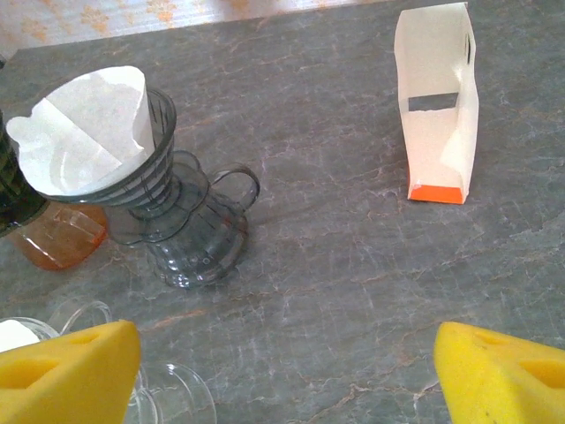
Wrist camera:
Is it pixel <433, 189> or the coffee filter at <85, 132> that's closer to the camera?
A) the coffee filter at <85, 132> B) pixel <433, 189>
A

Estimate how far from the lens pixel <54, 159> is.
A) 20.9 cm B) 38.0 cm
A

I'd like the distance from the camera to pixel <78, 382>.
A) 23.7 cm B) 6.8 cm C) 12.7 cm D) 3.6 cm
B

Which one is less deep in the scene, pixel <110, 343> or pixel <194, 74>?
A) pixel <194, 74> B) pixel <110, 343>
B

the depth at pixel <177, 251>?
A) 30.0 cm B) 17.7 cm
A

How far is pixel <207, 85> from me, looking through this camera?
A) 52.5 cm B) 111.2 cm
A

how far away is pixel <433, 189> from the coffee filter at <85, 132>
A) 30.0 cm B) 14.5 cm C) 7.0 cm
A

